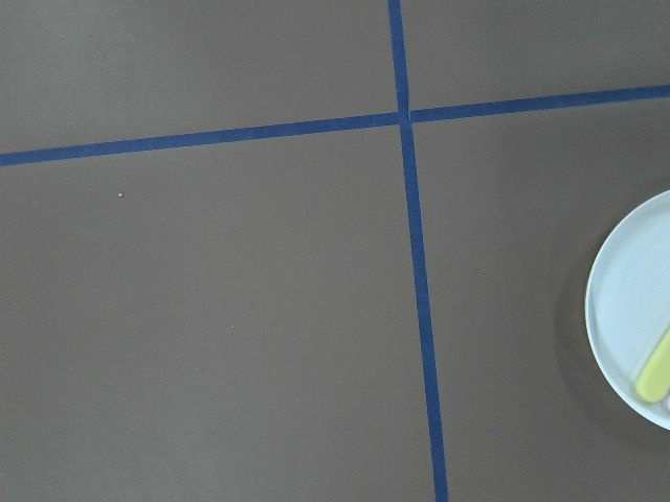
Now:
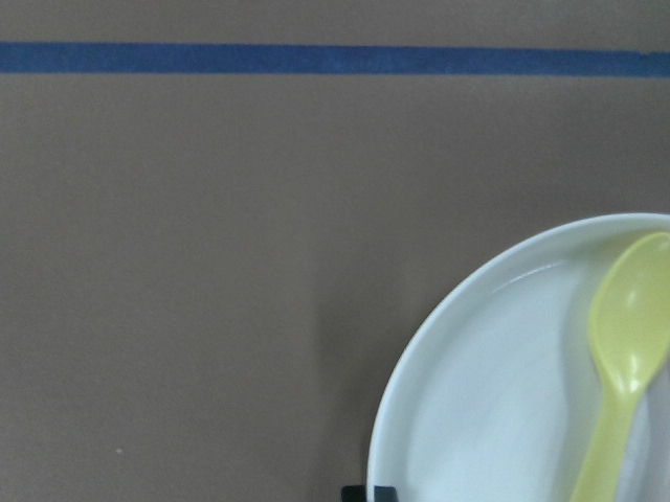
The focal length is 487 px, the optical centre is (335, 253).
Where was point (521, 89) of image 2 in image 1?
[647, 104]
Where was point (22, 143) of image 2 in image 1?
[434, 147]
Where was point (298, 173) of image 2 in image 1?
[546, 150]
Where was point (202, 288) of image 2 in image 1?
[508, 201]
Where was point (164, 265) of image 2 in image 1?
[492, 192]
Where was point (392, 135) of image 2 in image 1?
[587, 131]
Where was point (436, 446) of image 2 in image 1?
[615, 267]
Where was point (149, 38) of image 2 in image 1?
[481, 100]
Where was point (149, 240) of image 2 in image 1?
[485, 183]
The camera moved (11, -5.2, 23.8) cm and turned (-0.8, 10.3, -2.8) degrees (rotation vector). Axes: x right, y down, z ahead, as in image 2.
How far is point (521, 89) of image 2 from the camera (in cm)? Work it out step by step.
Same point in image 1: (647, 104)
Lens distortion: small
Without the rotation = (647, 104) rotated by (0.8, -10.3, 2.8) degrees = (542, 123)
Parallax in y = 123 − 89 = 34 px
Pixels from centre = 123 − 253 = -130 px
Depth = (focal length × move down − pixels from centre × move ahead) / parallax = (487 × (-5.2) − (-130) × 23.8) / 34 = (-2532.4 − (-3094)) / 34 = 561.6 / 34 = 16.5 cm
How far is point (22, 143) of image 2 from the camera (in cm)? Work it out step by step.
Same point in image 1: (434, 147)
Lens distortion: small
Without the rotation = (434, 147) rotated by (0.8, -10.3, 2.8) degrees = (350, 145)
Parallax in x = 350 − 22 = 328 px
Pixels from centre = 350 − 335 = 15 px
Depth = (focal length × move right − pixels from centre × move ahead) / parallax = (487 × 11 − 15 × 23.8) / 328 = (5357 − 357) / 328 = 5000 / 328 = 15.2 cm
